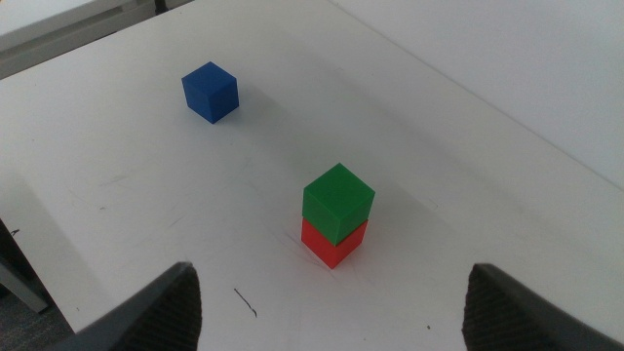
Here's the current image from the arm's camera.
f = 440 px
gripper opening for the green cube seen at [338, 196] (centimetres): 6.8
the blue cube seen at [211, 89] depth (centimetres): 56.0
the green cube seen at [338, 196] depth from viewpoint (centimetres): 41.5
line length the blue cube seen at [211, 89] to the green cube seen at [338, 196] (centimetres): 24.7
